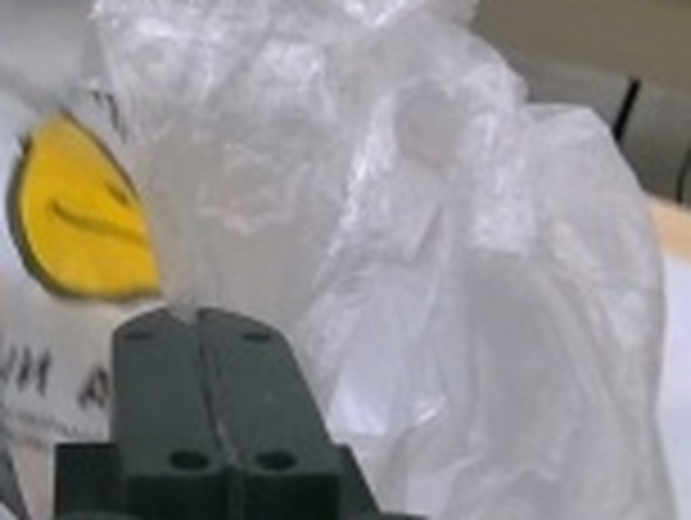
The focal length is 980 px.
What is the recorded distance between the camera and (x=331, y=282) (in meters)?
0.138

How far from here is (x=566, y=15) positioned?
1604mm

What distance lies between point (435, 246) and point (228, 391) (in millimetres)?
56

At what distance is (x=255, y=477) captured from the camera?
8.1cm

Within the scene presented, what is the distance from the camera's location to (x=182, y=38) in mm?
139

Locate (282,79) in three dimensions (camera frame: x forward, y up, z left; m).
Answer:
(0.141, 0.025, 0.009)

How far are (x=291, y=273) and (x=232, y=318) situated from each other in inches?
0.83

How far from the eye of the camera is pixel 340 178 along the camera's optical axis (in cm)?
14.0

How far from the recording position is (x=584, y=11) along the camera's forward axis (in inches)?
62.54

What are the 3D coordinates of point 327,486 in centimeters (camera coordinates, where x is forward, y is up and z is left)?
(8.2, -1.9, 0.2)

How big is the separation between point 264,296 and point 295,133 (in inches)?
0.91

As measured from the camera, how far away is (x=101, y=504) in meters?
0.084

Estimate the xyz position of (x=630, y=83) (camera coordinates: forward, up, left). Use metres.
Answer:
(1.621, 0.257, -0.404)

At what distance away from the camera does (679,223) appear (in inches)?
19.50

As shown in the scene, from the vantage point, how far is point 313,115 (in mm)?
141
